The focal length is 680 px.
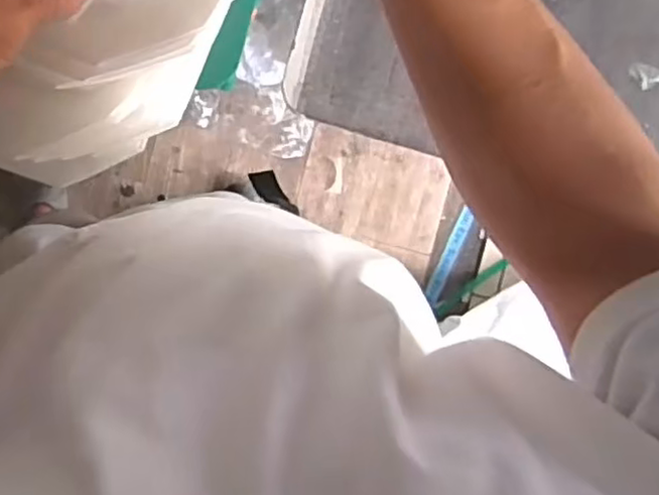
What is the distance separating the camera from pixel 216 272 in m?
0.373

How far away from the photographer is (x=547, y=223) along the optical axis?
340 mm

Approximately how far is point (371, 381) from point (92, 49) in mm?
290

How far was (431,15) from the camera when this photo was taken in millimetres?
311

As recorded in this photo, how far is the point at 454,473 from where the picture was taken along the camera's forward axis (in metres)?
0.249

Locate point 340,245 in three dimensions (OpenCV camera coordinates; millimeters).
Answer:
(2, -4, 457)

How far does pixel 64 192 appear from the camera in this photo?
120.9 cm

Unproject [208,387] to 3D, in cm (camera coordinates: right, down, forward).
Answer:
(-5.5, 5.9, 29.7)

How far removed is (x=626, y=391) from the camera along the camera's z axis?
0.986 feet

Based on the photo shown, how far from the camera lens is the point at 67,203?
3.994 ft

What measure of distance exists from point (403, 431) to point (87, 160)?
35.5cm

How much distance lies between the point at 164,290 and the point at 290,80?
283 mm

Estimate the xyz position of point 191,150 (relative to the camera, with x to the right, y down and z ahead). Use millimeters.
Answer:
(-275, -191, 1289)

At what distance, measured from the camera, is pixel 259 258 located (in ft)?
1.267

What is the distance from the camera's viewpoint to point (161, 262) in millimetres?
376

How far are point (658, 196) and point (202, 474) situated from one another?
225 mm
